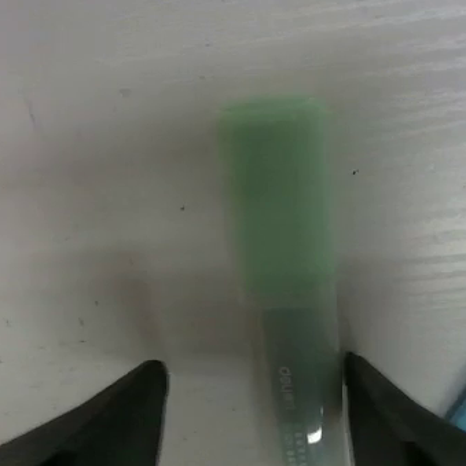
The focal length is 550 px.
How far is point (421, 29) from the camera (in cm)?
11.0
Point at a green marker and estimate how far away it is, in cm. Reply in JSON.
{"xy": [272, 136], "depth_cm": 11.9}
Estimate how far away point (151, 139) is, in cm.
12.6
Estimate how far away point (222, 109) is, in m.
0.12
